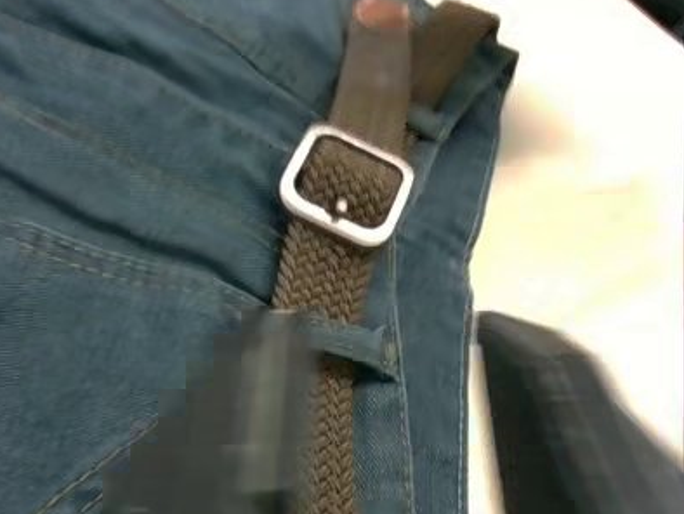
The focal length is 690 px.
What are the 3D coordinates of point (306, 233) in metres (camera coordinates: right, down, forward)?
(-0.011, -0.007, 0.213)

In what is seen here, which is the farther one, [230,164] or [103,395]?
[230,164]

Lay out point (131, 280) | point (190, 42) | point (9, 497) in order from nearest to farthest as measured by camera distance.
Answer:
point (9, 497) → point (131, 280) → point (190, 42)

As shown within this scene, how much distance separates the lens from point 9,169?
185 mm

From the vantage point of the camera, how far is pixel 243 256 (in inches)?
8.15

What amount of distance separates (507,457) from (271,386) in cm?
3.1

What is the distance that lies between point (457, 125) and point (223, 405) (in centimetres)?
25.5

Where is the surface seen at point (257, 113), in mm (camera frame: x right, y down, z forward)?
(-30, -51, 251)

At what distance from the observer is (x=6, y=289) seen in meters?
0.163

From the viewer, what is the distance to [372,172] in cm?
23.0

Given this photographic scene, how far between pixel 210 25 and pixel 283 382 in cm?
22.8

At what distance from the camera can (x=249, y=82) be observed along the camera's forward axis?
260 millimetres

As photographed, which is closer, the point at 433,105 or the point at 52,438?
the point at 52,438

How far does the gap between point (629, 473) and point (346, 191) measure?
0.546 ft

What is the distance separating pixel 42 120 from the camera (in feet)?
0.660

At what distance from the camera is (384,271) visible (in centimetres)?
22.3

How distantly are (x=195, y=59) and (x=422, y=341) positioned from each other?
5.13 inches

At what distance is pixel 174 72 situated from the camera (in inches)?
9.57

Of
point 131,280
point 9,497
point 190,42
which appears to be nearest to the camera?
point 9,497

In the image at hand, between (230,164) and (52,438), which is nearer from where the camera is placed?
(52,438)

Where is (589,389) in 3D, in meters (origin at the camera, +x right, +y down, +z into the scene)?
(0.027, 0.014, 0.072)

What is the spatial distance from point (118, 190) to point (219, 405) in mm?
145

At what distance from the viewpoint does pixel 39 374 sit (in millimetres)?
155
